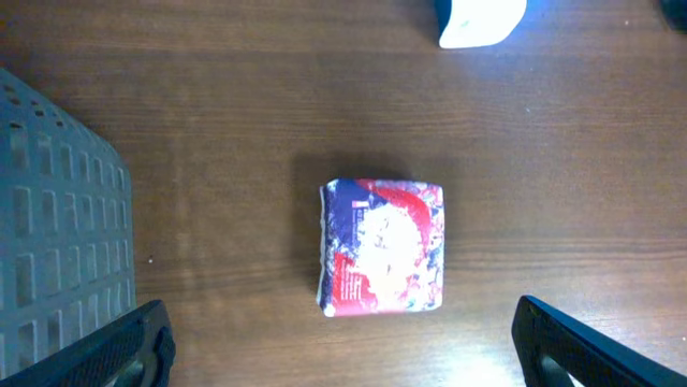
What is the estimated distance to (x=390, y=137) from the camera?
0.416 meters

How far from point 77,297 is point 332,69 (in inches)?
12.88

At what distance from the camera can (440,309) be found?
1.338 ft

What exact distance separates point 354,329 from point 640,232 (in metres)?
0.395

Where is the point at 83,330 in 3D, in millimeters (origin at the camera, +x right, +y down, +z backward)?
(-185, 96, -244)

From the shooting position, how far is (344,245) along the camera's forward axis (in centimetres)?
34.1

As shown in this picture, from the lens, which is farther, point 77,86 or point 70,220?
point 77,86

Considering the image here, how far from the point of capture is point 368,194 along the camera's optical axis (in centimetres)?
35.1

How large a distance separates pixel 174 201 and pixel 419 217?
26.2 cm

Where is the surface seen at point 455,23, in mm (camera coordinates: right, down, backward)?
(124, -192, -389)

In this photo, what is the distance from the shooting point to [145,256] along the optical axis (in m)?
0.369

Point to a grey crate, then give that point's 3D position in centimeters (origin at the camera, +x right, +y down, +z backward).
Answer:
(54, 247), at (-18.5, 3.4, -21.9)

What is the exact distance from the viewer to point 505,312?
41.8 cm

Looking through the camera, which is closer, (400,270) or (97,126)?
(400,270)

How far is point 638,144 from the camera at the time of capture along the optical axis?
1.516 feet

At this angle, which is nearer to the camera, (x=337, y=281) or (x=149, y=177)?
(x=337, y=281)

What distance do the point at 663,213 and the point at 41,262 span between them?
65.7 cm

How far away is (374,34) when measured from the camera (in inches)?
16.65
